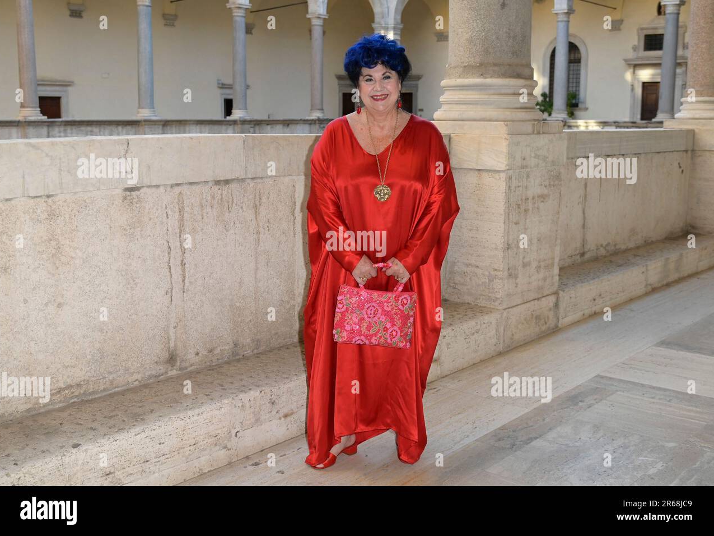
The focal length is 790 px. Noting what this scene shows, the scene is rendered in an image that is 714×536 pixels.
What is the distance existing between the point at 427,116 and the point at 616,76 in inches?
279

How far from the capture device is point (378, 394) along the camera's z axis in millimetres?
3141

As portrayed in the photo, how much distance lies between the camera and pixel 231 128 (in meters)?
19.4

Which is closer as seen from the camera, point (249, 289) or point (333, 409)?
point (333, 409)

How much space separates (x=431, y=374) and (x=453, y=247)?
1.03 meters

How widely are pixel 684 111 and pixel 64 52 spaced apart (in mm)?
18246

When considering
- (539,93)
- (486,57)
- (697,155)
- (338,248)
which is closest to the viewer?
(338,248)

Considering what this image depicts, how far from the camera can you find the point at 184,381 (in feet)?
11.1

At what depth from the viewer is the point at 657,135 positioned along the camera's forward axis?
7222mm

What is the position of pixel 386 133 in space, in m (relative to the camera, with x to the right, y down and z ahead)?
(0.11, -0.51, 3.00)

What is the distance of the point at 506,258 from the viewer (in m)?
4.86

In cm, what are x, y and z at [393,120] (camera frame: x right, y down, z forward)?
(14, -56, 300)

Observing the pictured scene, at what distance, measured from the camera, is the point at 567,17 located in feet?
77.6

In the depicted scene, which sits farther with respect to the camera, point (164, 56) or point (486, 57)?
point (164, 56)

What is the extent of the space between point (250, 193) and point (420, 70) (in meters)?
28.4

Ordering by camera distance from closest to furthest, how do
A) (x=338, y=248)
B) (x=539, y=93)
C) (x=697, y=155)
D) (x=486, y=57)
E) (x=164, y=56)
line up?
(x=338, y=248)
(x=486, y=57)
(x=697, y=155)
(x=164, y=56)
(x=539, y=93)

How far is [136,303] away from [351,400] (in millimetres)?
995

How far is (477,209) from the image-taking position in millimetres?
4895

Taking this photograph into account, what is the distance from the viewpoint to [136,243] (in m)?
3.27

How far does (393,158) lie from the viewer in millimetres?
2985

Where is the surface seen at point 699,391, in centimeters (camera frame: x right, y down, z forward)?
(183, 66, 423)

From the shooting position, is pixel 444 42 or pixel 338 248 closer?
pixel 338 248

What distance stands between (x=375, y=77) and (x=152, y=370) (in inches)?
61.4
